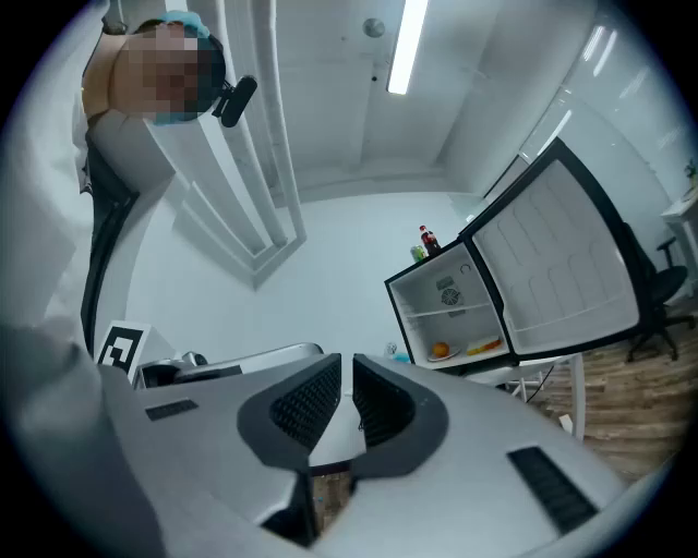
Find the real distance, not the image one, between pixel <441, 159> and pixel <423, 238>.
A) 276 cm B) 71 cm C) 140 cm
A
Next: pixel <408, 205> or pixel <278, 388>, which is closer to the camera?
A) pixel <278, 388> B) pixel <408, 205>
A
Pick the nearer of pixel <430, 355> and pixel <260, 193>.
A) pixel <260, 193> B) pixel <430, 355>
B
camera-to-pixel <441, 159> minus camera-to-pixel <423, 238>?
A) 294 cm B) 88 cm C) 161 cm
C
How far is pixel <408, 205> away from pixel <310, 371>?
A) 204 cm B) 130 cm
A
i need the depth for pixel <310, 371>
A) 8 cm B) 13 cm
A
